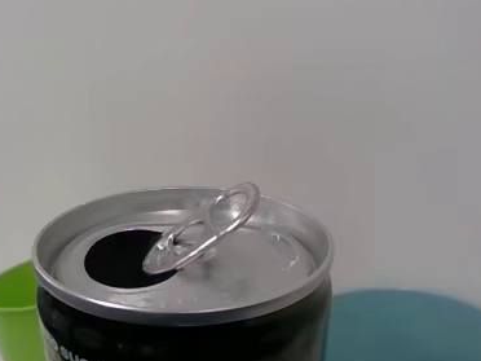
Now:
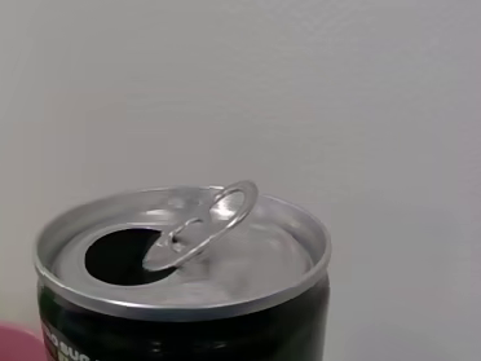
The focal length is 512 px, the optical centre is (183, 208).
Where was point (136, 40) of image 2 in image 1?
[297, 85]
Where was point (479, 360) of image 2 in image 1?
out of view
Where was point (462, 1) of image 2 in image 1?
[478, 50]
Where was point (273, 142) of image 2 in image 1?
[382, 133]
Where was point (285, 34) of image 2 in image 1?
[385, 74]
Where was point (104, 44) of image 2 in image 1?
[277, 89]
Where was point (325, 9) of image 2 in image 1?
[407, 59]
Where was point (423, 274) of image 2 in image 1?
[477, 199]
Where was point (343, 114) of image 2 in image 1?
[421, 113]
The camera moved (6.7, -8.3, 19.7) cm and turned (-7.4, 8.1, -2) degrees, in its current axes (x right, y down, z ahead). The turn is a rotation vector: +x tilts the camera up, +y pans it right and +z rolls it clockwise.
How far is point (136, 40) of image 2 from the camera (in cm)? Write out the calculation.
Match in image 1: (297, 85)
Lens distortion: small
Corrected for the turn = (297, 85) rotated by (7.4, -8.1, 2) degrees = (231, 19)
Shift in x = 231 − 136 = 95 px
Pixels from centre = 231 − 183 = 48 px
Depth = (focal length × move right − pixels from centre × move ahead) / shift = (512 × 6.7 − 48 × 19.7) / 95 = (3430.4 − 945.6) / 95 = 2484.8 / 95 = 26.2 cm
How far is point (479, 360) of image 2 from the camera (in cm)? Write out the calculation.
Match in image 1: out of view, so can't triangulate
Depth by eye ≈ 22.8 cm
